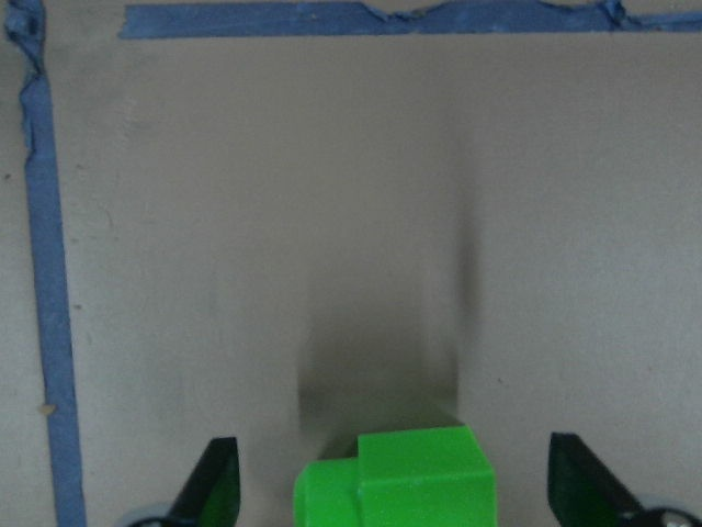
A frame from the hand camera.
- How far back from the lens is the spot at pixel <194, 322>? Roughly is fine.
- 7 inches
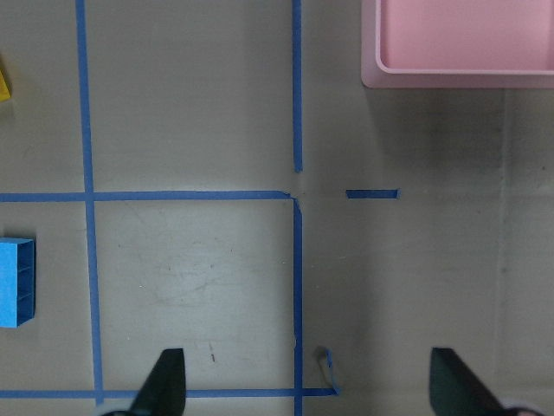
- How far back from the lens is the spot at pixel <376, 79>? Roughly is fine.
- 16 inches
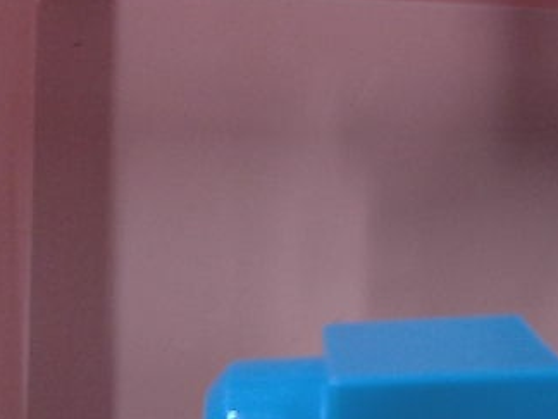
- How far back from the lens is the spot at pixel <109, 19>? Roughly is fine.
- 11 inches
